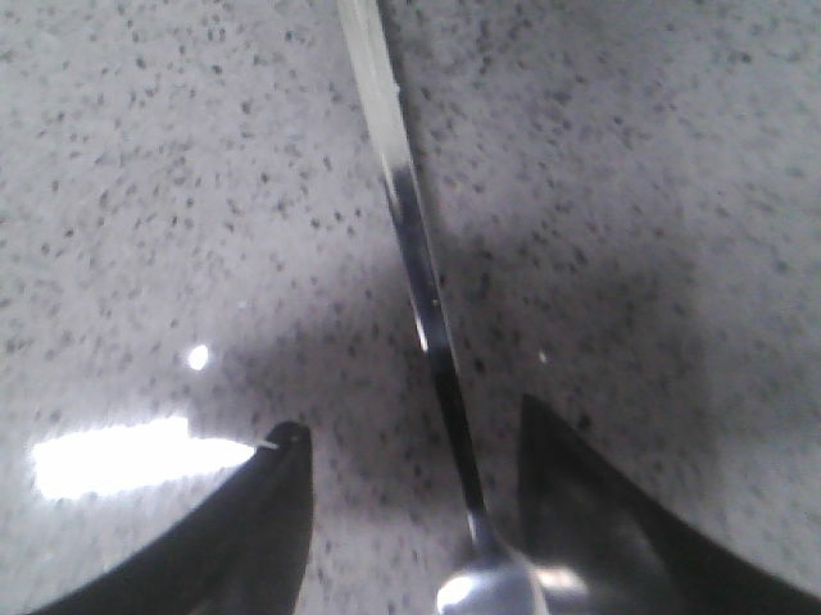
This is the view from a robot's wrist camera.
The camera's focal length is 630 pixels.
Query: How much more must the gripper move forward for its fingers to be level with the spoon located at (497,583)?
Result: About 15 mm, forward only.
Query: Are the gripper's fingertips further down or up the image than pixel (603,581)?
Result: In the image, the gripper's fingertips appear further up.
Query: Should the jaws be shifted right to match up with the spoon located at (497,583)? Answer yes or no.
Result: Yes
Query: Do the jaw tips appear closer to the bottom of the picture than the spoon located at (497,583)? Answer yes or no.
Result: No.
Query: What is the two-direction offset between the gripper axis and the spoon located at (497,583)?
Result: Shift 18 mm to the right and 43 mm down.
